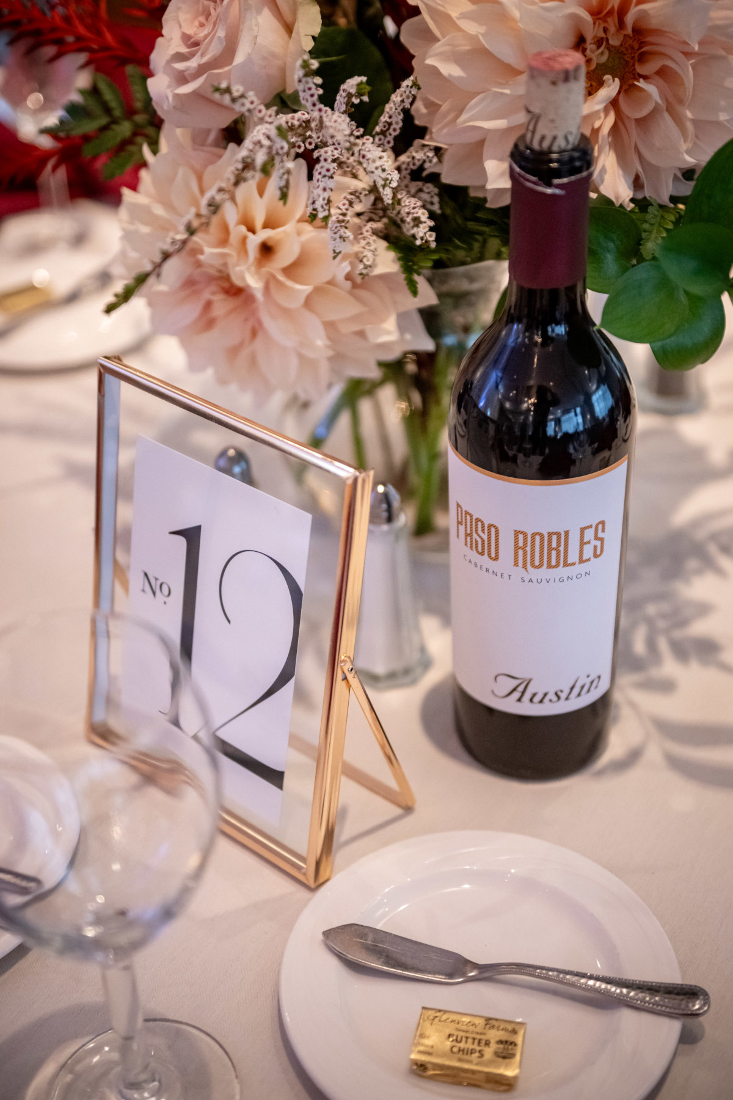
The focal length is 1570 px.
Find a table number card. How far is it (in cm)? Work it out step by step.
Location: (239, 604)
Edge pixels: (115, 357), (331, 872)
Size in pixels = √((331 - 115)² + (872 - 357)²) = 558 px
Actual size ≈ 23.6 cm
Distance = focal length × actual size / size in pixels = 1570 × 23.6 / 558 = 66.4 cm
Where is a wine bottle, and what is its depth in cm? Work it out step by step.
Location: (542, 469)
Edge pixels: (531, 777), (553, 51)
Size in pixels = √((553 - 531)² + (777 - 51)²) = 726 px
Actual size ≈ 28.7 cm
Distance = focal length × actual size / size in pixels = 1570 × 28.7 / 726 = 62.1 cm
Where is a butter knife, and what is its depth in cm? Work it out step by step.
Location: (468, 970)
Edge pixels: (323, 937), (709, 1003)
Size in pixels = √((709 - 323)² + (1003 - 937)²) = 392 px
Actual size ≈ 15.2 cm
Distance = focal length × actual size / size in pixels = 1570 × 15.2 / 392 = 60.9 cm
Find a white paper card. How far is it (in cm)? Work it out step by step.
Location: (224, 605)
Edge pixels: (185, 456), (277, 819)
Size in pixels = √((277 - 185)² + (819 - 456)²) = 374 px
Actual size ≈ 15.7 cm
Distance = focal length × actual size / size in pixels = 1570 × 15.7 / 374 = 65.9 cm
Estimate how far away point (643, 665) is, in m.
0.767
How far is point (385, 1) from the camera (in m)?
0.669
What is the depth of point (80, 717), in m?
0.684
